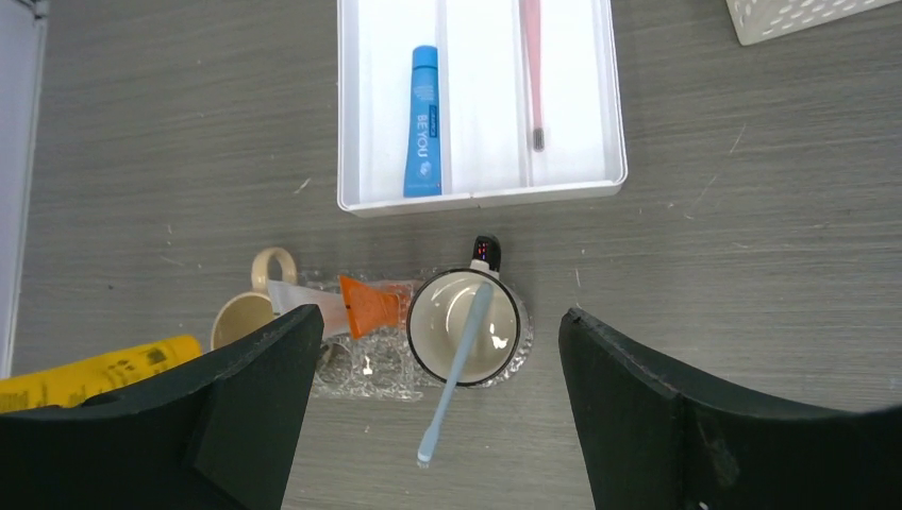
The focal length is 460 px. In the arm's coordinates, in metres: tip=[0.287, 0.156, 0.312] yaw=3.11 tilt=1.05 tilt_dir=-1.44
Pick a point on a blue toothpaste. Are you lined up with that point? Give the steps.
Blue toothpaste: pixel (423, 142)
Spot straight below the gripper: (515, 325)
Gap right in the picture ≈ -0.095 m
Gap up in the picture ≈ 0.183 m
Picture right, in the arm's axes = (cos(yaw), sin(yaw)) = (cos(3.11), sin(3.11)) = (-1.000, 0.032)
Picture up, in the arm's axes = (-sin(yaw), cos(yaw)) = (-0.032, -1.000)
Move = gap right × picture right + gap up × picture up = -0.095 × (-1.000, 0.032) + 0.183 × (-0.032, -1.000) = (0.089, -0.186) m
Goal = tip + move = (0.287, 0.156) + (0.089, -0.186) = (0.376, -0.030) m
Length of the move = √(0.089² + (-0.186)²) = 0.206 m
Lined up (within 0.02 m)? 0.206 ≥ 0.02, so no
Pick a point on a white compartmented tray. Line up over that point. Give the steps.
White compartmented tray: pixel (496, 172)
Spot straight below the gripper: (515, 325)
Gap right in the picture ≈ -0.026 m
Gap up in the picture ≈ 0.152 m
Picture right, in the arm's axes = (cos(yaw), sin(yaw)) = (cos(3.11), sin(3.11)) = (-1.000, 0.032)
Picture up, in the arm's axes = (-sin(yaw), cos(yaw)) = (-0.032, -1.000)
Move = gap right × picture right + gap up × picture up = -0.026 × (-1.000, 0.032) + 0.152 × (-0.032, -1.000) = (0.021, -0.153) m
Goal = tip + move = (0.287, 0.156) + (0.021, -0.153) = (0.308, 0.003) m
Length of the move = √(0.021² + (-0.153)²) = 0.154 m
Lined up before moving (within 0.02 m)? 0.154 ≥ 0.02, so no
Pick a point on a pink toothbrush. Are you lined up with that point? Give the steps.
Pink toothbrush: pixel (534, 32)
Spot straight below the gripper: (515, 325)
Gap right in the picture ≈ 0.018 m
Gap up in the picture ≈ 0.295 m
Picture right, in the arm's axes = (cos(yaw), sin(yaw)) = (cos(3.11), sin(3.11)) = (-1.000, 0.032)
Picture up, in the arm's axes = (-sin(yaw), cos(yaw)) = (-0.032, -1.000)
Move = gap right × picture right + gap up × picture up = 0.018 × (-1.000, 0.032) + 0.295 × (-0.032, -1.000) = (-0.027, -0.294) m
Goal = tip + move = (0.287, 0.156) + (-0.027, -0.294) = (0.260, -0.138) m
Length of the move = √((-0.027)² + (-0.294)²) = 0.295 m
Lined up (within 0.02 m)? 0.295 ≥ 0.02, so no
